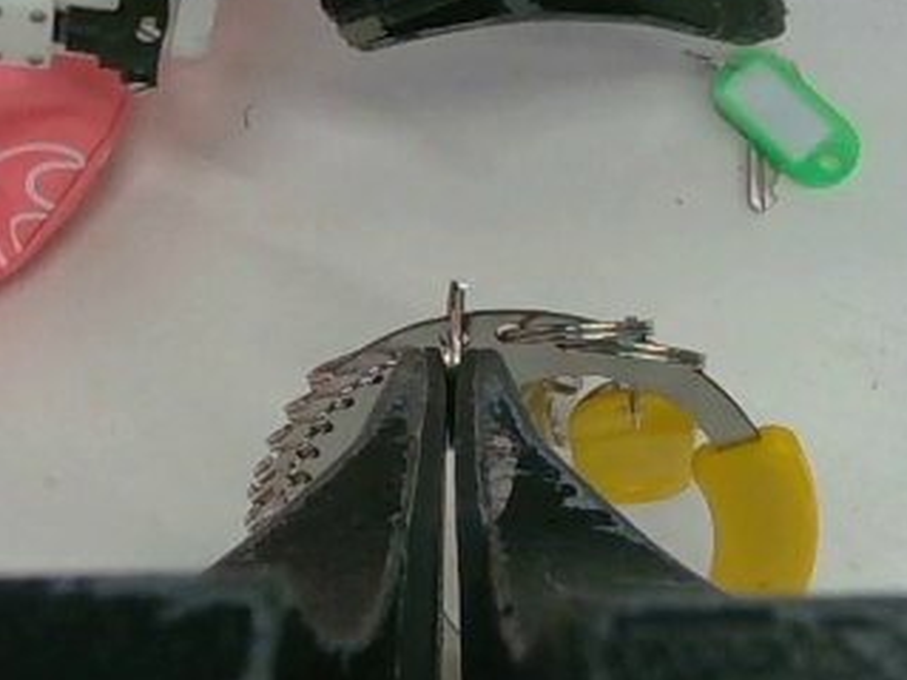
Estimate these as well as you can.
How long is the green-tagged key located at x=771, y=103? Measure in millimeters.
49 millimeters
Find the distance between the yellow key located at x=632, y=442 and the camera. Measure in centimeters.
17.3 centimeters
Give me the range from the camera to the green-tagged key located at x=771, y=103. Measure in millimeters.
316 millimeters
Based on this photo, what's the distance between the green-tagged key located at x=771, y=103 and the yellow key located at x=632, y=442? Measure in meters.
0.170 meters
